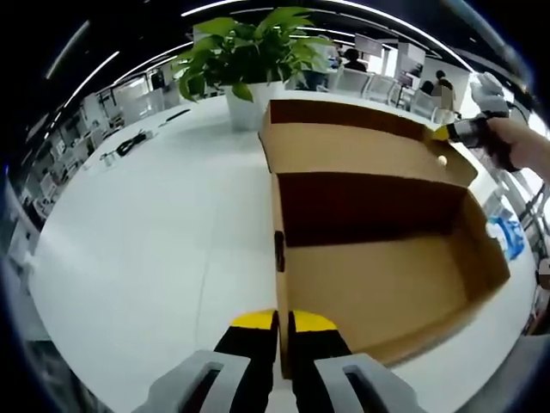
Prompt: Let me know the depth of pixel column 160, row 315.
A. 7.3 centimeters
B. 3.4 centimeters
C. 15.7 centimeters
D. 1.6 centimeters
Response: C.

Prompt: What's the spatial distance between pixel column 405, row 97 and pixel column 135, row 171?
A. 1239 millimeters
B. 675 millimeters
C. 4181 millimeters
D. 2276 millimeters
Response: C.

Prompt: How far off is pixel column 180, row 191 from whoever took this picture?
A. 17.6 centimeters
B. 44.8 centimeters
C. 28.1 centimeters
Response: C.

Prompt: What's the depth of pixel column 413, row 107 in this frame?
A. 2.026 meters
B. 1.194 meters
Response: A.

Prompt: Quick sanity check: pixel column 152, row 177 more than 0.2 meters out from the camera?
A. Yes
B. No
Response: A.

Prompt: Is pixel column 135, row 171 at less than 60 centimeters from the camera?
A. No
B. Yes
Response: B.

